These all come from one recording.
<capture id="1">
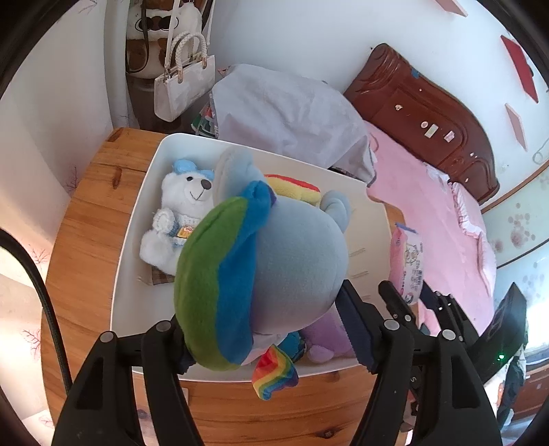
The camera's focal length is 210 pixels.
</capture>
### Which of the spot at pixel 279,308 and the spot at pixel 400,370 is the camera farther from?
the spot at pixel 279,308

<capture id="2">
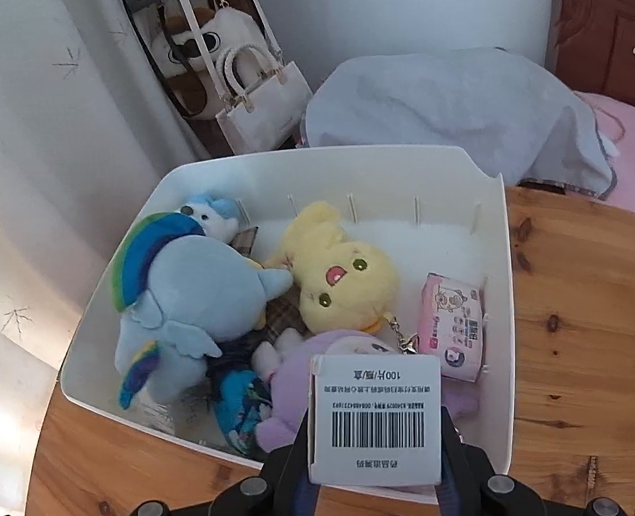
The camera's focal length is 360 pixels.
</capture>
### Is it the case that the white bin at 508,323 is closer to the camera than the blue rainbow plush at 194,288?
yes

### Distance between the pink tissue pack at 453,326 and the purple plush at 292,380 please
approximately 4.3 inches

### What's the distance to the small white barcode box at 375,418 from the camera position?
approximately 3.3 inches

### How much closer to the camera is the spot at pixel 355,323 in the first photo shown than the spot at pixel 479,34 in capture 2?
24.4 inches

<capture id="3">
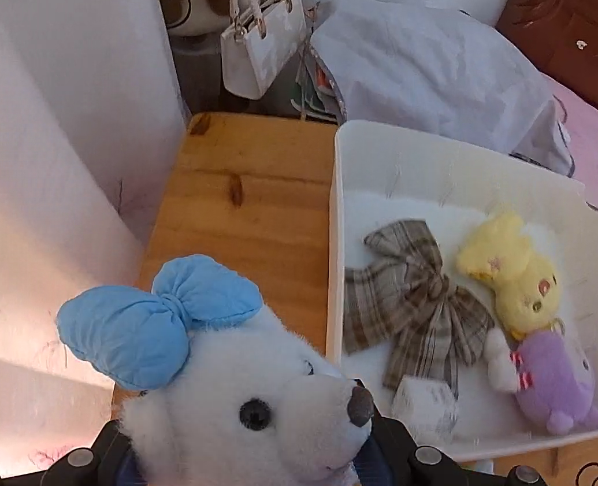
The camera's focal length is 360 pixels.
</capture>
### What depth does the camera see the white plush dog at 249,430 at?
approximately 3.2 inches

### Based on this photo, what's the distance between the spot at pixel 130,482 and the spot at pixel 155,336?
approximately 1.6 inches

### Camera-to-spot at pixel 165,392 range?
approximately 3.4 inches

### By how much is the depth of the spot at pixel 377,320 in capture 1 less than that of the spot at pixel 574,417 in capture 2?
3.8 inches

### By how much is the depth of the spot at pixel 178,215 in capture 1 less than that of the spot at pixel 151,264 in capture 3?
7.7 inches

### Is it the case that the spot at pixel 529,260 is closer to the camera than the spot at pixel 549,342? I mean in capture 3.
no

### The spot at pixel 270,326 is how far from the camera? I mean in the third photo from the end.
approximately 3.4 inches

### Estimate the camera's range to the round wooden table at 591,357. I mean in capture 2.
approximately 7.7 inches

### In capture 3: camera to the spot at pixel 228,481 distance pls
approximately 3.0 inches

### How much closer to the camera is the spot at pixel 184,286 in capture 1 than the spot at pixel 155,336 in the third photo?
0.9 inches

